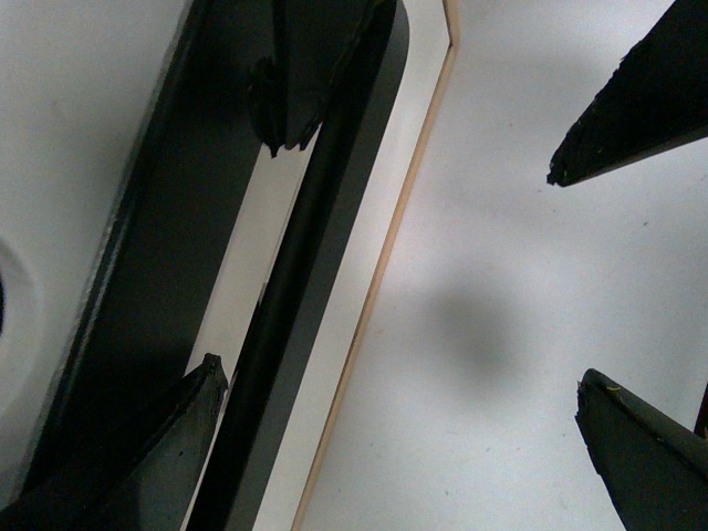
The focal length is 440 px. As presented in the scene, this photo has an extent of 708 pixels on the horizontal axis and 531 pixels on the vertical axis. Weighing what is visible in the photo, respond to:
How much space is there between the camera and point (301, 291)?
0.081m

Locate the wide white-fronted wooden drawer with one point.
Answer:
(268, 205)

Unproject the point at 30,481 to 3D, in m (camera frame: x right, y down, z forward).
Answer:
(-0.056, 0.036, 0.076)

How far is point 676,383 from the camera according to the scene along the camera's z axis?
18.9cm

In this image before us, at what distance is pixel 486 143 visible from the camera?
22.9 cm

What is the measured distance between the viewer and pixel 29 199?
0.067 m

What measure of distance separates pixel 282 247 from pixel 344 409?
174 millimetres

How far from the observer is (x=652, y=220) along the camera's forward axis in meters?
0.199

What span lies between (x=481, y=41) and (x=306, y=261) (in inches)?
8.43

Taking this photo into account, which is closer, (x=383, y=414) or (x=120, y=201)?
(x=120, y=201)

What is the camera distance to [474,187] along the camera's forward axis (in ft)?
0.747

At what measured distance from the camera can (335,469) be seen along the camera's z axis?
0.234 metres

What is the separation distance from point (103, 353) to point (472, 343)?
0.175 m

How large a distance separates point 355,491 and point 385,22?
8.59 inches

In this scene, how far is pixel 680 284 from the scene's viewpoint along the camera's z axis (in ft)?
0.632

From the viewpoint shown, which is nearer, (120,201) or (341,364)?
(120,201)

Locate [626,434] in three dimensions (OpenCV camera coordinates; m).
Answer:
(0.052, 0.031, 0.083)
